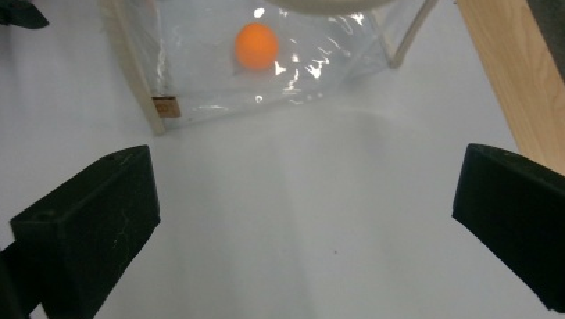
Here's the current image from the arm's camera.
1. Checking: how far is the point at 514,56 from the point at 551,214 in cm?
Straight line: 35.5 cm.
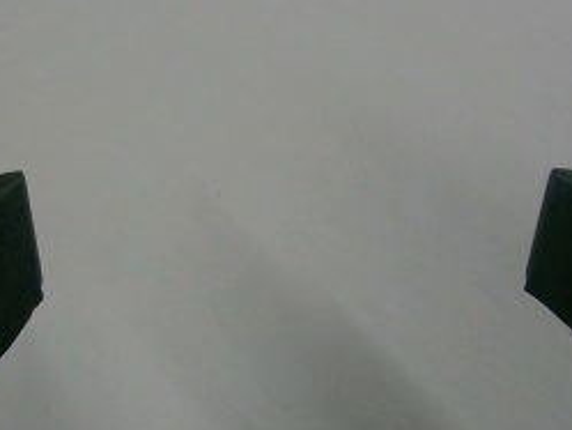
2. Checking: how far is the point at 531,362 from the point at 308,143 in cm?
Straight line: 10.1 cm.
